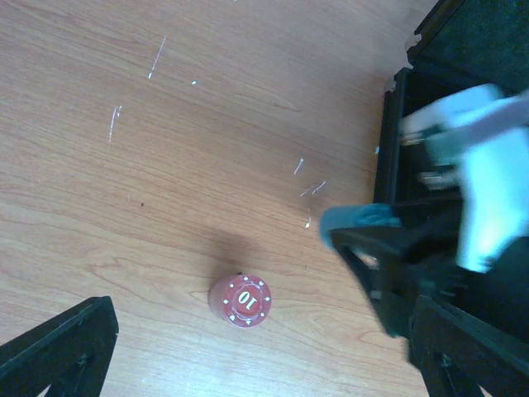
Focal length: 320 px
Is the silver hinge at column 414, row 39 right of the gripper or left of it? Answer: right
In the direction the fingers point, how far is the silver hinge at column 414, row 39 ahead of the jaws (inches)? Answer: around 12 inches
